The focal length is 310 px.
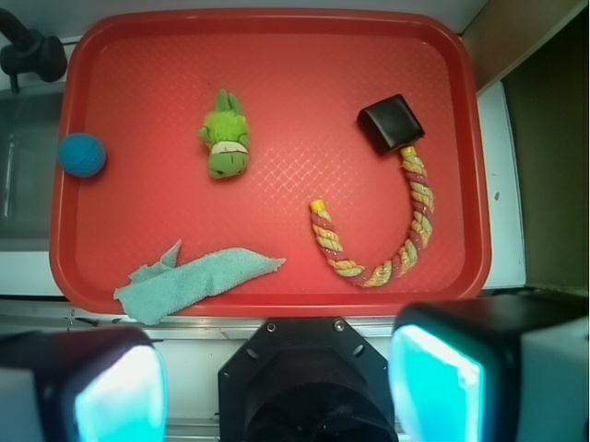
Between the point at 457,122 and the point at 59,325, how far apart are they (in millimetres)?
439

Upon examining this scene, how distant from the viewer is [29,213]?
0.296 m

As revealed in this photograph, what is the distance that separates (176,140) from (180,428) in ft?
0.900

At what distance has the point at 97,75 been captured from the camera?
29.9 centimetres

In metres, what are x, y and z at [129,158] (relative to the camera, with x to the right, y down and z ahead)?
(-0.147, -0.065, 0.292)

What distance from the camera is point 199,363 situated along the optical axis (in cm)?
27.9

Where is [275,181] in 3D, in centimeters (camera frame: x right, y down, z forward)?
(-0.5, -4.2, 29.0)

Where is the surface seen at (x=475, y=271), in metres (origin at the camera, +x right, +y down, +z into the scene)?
(0.182, 0.043, 0.276)

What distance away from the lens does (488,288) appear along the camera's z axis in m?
0.288

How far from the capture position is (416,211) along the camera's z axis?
0.286 metres

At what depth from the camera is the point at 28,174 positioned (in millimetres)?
301

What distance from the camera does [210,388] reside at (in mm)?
278

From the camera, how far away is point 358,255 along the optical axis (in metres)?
0.285

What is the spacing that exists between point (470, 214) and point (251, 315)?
228 millimetres

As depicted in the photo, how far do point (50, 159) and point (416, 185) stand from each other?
1.218 feet

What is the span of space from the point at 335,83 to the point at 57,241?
1.007ft

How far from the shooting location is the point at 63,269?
271 millimetres

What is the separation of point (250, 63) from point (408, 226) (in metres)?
0.225
